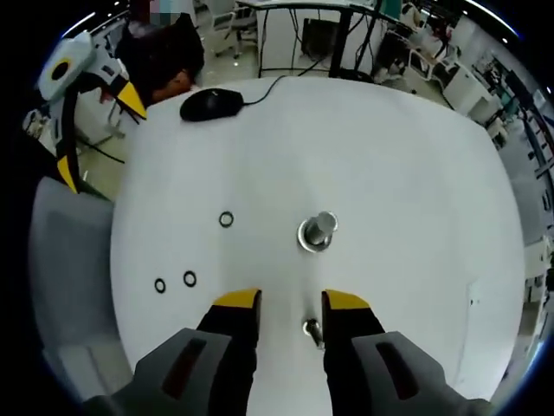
<question>Depth estimate for the large upright bolt seen at x=318, y=230, please. No need to be exact. Tell me briefly.</question>
<answer>0.14 m, roughly.</answer>
<question>Distance of the small upright bolt seen at x=311, y=329 from the lens? No need to be exact. Tell me briefly.</question>
<answer>0.16 m or so.</answer>
<question>Estimate the camera's range to the surface at x=352, y=90. No need to be exact. Tell me briefly.</question>
<answer>About 0.28 m.</answer>
<question>Distance between the surface at x=341, y=126 and the large upright bolt seen at x=318, y=230 please
No need to be exact. Tell me briefly.</question>
<answer>approx 0.19 m</answer>
<question>How far off is the surface at x=353, y=188 from the small upright bolt seen at x=311, y=329? No need to be exact. Tell me briefly.</question>
<answer>Roughly 0.17 m.</answer>
<question>How far does the surface at x=254, y=301 lie from the point of view of this shot? No need to be exact. Tell me briefly.</question>
<answer>It's about 0.09 m away.</answer>
<question>So how far away from us is the surface at x=303, y=168 in this picture? No need to be exact. Tell me briefly.</question>
<answer>Looks like 0.22 m.</answer>
